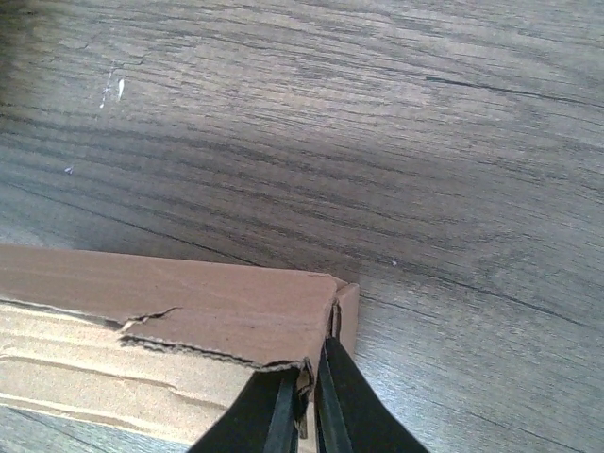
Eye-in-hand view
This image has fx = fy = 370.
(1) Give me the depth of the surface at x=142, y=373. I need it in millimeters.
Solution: approximately 125 mm
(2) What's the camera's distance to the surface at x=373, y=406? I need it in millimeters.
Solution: approximately 60 mm
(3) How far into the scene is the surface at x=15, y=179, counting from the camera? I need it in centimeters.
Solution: approximately 24.9 cm
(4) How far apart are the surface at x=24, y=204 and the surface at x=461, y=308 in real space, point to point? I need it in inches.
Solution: approximately 11.1 in
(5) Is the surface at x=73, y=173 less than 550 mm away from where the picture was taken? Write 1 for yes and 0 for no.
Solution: 1
